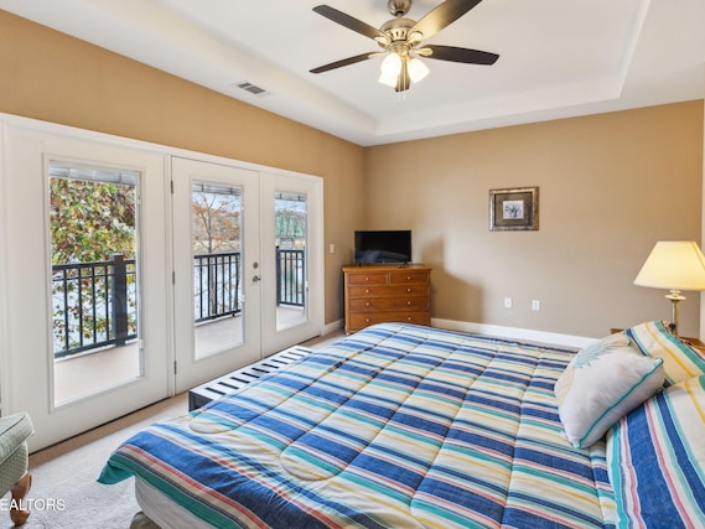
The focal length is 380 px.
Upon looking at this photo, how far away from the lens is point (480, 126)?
453 cm

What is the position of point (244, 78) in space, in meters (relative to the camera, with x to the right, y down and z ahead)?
(-0.89, -1.52, 3.08)

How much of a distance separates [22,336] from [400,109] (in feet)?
13.3

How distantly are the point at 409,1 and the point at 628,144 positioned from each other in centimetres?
300

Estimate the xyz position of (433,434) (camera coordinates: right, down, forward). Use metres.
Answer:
(0.29, 0.61, 1.36)

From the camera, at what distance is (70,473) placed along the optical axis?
208 cm

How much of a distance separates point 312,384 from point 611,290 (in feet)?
12.4

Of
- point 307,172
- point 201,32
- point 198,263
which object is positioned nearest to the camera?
point 201,32

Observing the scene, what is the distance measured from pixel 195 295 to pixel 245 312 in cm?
60

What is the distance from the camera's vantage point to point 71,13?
7.06ft

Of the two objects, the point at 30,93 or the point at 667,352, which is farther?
the point at 30,93

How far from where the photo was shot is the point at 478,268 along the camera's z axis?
4.80 m

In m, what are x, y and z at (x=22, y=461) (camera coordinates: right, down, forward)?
(-1.50, 0.89, 1.70)

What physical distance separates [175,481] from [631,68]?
3971mm

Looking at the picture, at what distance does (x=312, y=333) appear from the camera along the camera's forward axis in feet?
15.4

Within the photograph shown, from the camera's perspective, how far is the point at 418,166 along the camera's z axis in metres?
5.13

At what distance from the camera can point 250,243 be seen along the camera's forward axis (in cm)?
374

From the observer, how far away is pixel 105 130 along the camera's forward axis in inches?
101

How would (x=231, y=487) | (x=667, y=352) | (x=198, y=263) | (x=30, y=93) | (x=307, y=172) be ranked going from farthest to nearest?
(x=307, y=172) → (x=198, y=263) → (x=30, y=93) → (x=667, y=352) → (x=231, y=487)

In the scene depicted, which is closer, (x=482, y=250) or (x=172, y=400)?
(x=172, y=400)

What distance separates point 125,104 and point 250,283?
1.82 metres

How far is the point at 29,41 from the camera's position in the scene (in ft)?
7.24

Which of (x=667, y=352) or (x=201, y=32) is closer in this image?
(x=667, y=352)
